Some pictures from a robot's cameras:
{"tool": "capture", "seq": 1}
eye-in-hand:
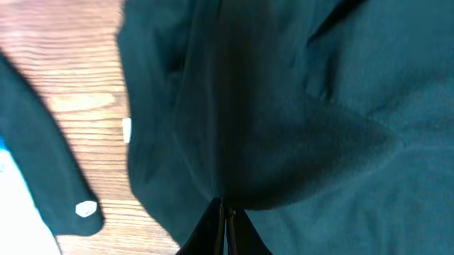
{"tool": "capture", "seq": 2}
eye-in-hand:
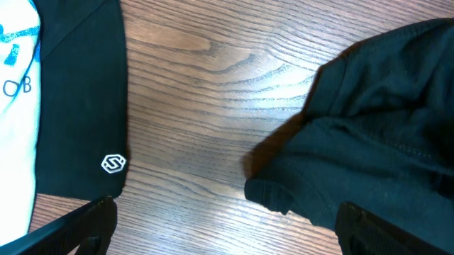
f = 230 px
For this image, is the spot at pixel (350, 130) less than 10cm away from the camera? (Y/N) N
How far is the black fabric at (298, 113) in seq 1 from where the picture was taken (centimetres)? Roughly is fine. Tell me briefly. Depth: 19cm.
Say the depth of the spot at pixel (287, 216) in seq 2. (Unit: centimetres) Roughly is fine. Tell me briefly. Looks like 23cm.
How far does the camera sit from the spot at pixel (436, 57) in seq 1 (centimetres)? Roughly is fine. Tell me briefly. Looks like 16cm.
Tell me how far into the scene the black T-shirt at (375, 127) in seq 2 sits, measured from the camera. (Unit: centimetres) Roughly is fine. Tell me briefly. Looks like 19cm.
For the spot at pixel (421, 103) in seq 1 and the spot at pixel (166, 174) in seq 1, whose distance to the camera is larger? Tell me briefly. The farther one is the spot at pixel (166, 174) in seq 1.
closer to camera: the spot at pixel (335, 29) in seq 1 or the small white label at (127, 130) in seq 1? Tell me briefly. The nearer one is the spot at pixel (335, 29) in seq 1.
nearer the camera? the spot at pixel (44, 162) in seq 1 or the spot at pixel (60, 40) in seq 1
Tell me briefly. The spot at pixel (60, 40) in seq 1 is nearer the lens.
